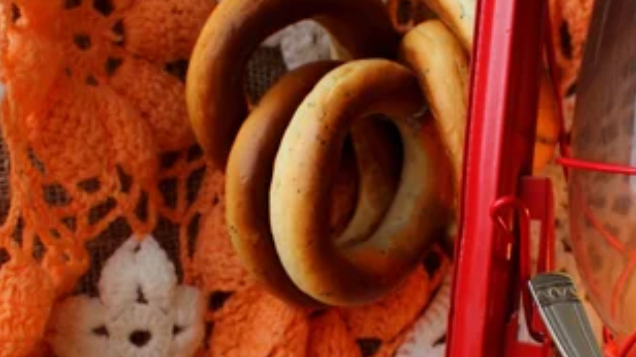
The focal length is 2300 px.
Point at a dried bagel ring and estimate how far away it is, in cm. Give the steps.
Pixel: (261, 176)
Edges: (255, 277), (281, 77)
Apparent span = sqrt((281 - 255)**2 + (277 - 77)**2) = 202 px
True span ~ 6.5 cm
Depth = focal length * true span / apparent span = 2300 * 6.5 / 202 = 74.0 cm
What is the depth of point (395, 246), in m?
0.765
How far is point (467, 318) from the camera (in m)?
0.716
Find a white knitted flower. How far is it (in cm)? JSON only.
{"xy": [131, 327], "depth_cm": 76.3}
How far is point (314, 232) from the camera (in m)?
0.725
